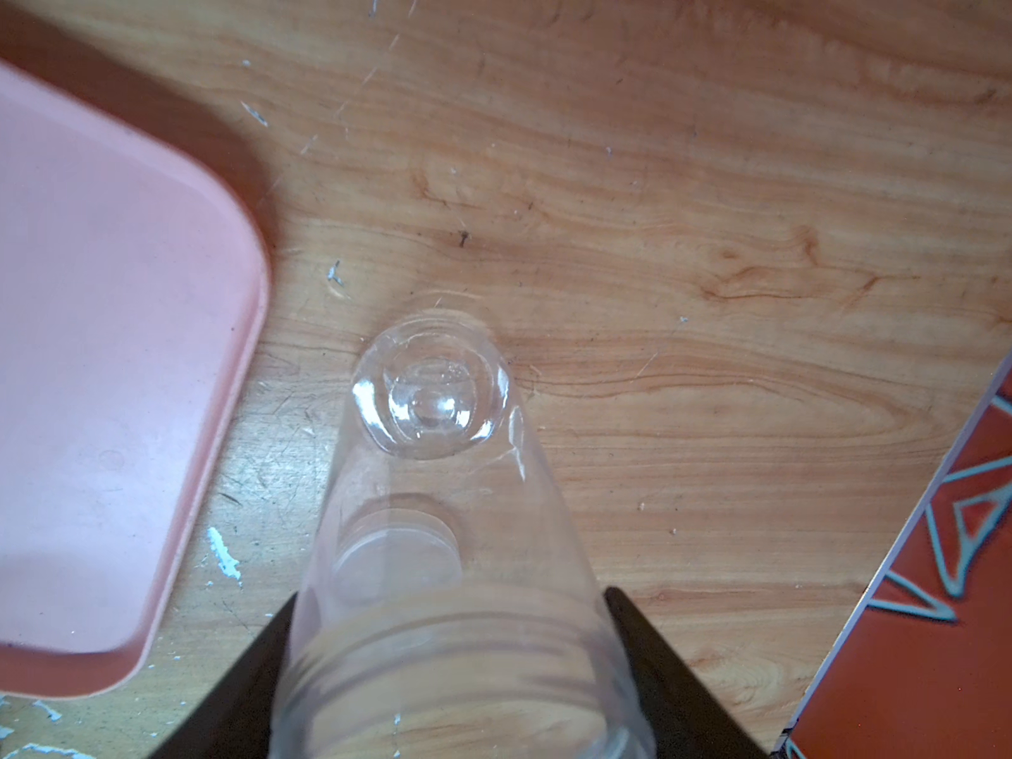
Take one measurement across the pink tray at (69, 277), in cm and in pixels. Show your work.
Actual size ≈ 22.1 cm
Edge pixels: (66, 96), (66, 696)
Apparent size = 696 - 96 = 600 px
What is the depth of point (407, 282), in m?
0.15
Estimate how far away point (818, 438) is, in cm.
21.5
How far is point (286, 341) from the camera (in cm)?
15.6
